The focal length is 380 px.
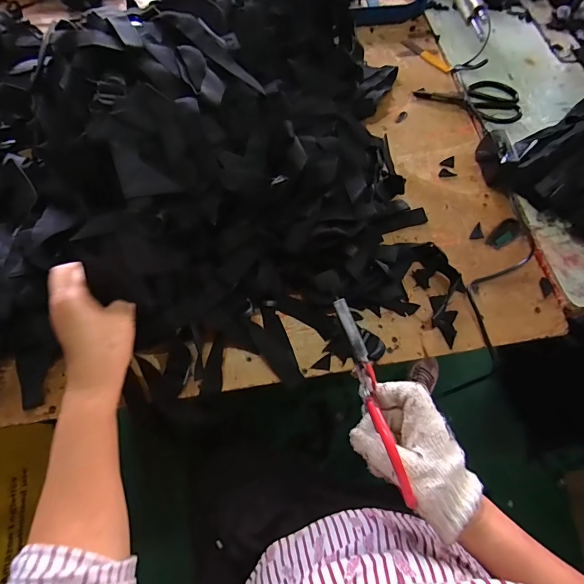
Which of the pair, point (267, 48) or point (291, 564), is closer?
point (291, 564)

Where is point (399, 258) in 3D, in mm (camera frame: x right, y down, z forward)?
(148, -47, 517)

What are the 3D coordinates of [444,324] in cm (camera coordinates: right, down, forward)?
(20.5, 4.3, 50.4)

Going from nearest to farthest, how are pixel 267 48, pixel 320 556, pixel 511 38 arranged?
pixel 320 556 → pixel 267 48 → pixel 511 38

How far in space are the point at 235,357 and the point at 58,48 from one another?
16.13 inches

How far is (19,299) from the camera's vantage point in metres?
0.44

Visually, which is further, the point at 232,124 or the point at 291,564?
the point at 232,124

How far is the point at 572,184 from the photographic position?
51.5cm

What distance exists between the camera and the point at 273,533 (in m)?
0.44

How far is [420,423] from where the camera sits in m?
0.35

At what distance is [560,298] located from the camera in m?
0.51

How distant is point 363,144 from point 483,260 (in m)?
0.24

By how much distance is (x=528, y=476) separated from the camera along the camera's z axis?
45.40 inches

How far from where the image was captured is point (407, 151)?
60.5cm

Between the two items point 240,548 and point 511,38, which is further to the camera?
point 511,38

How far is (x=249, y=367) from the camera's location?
47.7 centimetres

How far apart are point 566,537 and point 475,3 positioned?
137.2 centimetres

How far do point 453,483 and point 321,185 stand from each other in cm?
34.5

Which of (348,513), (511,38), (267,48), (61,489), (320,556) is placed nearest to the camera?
(61,489)

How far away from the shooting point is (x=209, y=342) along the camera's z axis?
1.571 ft

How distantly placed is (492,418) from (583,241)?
0.86 m

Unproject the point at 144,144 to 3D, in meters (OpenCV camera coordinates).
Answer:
(-0.165, -0.165, 0.420)

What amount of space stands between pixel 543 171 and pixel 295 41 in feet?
1.27
